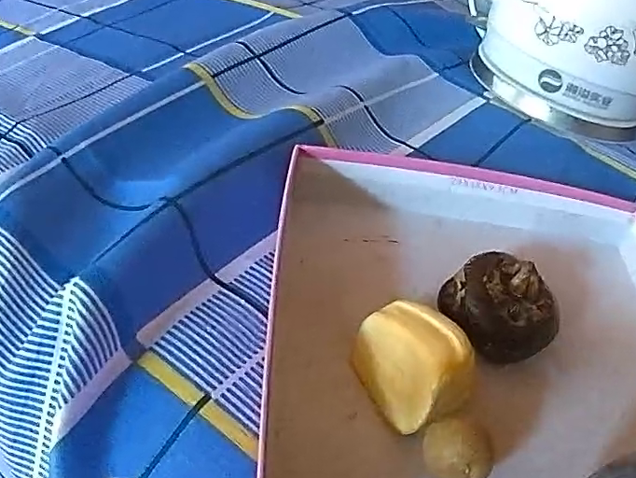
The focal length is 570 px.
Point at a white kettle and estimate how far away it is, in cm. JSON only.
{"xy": [594, 17], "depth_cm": 31.6}
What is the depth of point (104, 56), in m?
0.348
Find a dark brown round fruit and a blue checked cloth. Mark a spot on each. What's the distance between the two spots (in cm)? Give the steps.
Dark brown round fruit: at (501, 300), depth ≈ 21.2 cm
Blue checked cloth: at (45, 139), depth ≈ 26.6 cm
Difference in the image plane ≈ 24.0 cm
Depth difference = 26.6 − 21.2 = 5.4 cm
Distance = √(difference in the image plane² + depth difference²) = √(24.0² + 5.4²) = 24.6 cm
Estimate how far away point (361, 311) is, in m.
0.227
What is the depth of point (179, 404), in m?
0.189
